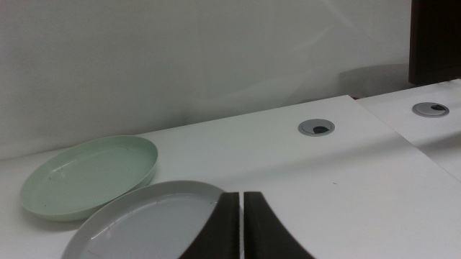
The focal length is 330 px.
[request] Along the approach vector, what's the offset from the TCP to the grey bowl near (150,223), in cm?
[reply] 21.0 cm
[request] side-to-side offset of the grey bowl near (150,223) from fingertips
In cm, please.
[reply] Left by 9.8 cm
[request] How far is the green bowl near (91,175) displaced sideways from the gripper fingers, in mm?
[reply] Left by 218 mm
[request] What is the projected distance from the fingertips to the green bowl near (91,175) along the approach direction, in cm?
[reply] 33.6 cm
